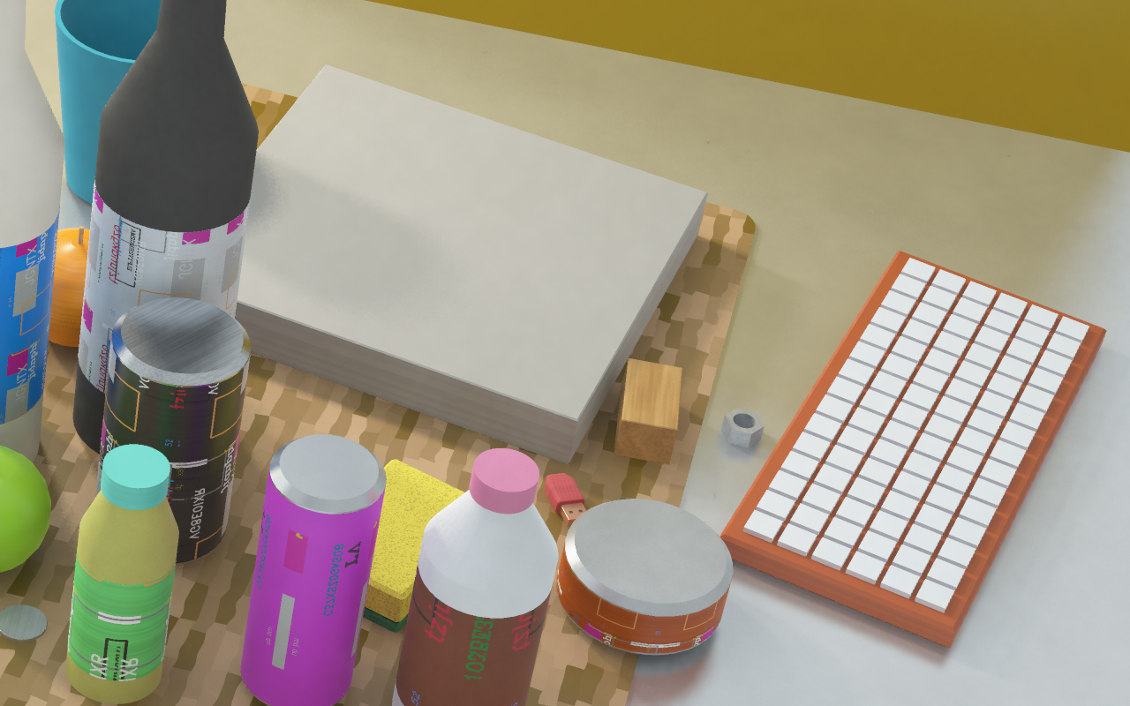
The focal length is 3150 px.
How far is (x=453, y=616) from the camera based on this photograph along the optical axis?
1.43 m

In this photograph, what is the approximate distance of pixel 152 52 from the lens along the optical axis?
4.865 feet

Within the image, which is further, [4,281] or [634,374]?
[634,374]

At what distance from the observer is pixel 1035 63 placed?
6.819ft

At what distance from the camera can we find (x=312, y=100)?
183.2 centimetres

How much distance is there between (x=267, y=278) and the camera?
1692 millimetres

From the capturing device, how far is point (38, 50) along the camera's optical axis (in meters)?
1.89

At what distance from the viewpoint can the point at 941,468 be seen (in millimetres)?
1693

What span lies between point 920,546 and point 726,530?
102 millimetres

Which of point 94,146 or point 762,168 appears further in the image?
point 762,168

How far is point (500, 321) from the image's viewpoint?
1696 millimetres

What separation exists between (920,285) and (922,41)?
0.31 metres

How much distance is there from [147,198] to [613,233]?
1.174 feet

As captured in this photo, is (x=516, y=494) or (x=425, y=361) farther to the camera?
(x=425, y=361)

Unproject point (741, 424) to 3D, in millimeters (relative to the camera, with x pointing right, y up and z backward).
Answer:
(96, -39, -1712)

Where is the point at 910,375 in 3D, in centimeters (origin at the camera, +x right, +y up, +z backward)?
(19.2, -1.3, -175.1)

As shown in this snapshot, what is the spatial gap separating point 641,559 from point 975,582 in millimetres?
186
